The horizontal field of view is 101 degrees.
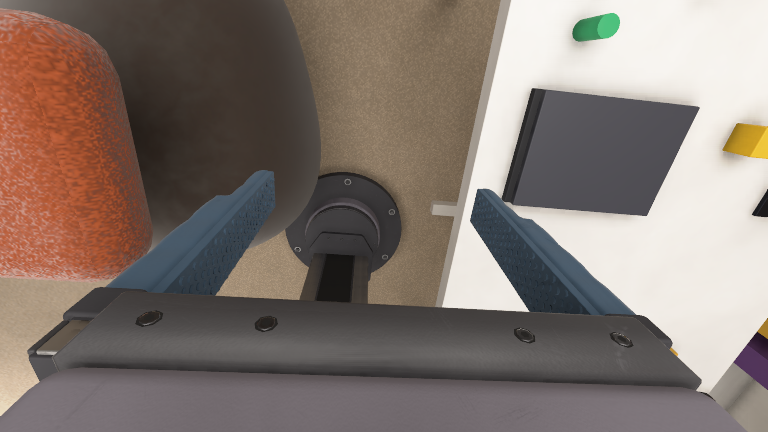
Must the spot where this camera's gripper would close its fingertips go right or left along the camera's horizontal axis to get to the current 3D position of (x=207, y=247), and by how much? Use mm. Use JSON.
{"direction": "left", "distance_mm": 59}

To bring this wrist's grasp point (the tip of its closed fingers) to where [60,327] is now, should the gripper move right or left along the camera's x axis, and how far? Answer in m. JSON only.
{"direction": "left", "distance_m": 0.072}

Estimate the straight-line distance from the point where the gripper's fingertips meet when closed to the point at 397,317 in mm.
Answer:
138

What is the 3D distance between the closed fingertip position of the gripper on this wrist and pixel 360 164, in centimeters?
106.8

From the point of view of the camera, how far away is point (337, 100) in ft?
3.780

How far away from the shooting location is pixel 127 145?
0.422 metres

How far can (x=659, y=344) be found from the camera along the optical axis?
0.250 ft

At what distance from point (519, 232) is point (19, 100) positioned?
48.7cm

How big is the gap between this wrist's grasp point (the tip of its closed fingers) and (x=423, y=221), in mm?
1176

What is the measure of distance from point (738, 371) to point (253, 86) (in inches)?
73.21

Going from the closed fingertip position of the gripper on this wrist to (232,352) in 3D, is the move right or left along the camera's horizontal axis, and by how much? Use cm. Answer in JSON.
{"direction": "left", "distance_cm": 2.5}

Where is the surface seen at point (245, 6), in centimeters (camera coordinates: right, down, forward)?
(-27.8, -42.0, 64.2)

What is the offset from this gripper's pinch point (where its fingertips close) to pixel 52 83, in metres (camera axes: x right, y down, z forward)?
(-0.341, -0.126, 0.126)

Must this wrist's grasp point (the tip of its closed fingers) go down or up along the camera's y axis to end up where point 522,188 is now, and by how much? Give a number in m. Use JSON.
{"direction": "up", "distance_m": 0.032}

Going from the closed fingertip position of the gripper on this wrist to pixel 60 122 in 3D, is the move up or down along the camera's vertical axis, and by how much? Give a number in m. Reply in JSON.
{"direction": "up", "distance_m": 0.090}

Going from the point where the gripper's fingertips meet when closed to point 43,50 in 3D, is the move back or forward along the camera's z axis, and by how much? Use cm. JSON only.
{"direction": "forward", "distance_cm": 11.7}

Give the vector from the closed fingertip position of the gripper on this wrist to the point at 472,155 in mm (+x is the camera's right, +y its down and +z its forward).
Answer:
(153, -89, 329)

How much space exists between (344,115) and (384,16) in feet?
1.130

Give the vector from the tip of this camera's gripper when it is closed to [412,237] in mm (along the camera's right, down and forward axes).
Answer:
(130, 106, 1193)

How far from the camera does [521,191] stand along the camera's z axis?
52.0cm
